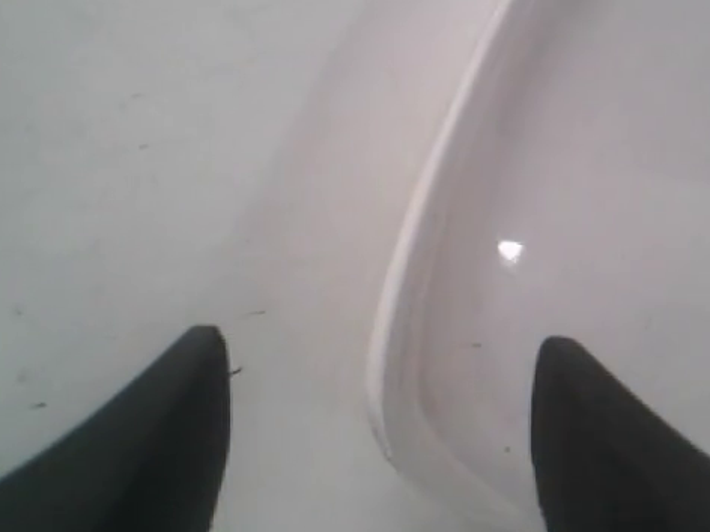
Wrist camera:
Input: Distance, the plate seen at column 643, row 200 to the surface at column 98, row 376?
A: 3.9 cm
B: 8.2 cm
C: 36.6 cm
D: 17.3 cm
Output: D: 17.3 cm
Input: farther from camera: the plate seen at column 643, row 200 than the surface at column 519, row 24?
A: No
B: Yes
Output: B: Yes
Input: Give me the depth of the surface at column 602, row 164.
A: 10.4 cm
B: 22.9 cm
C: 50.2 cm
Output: B: 22.9 cm
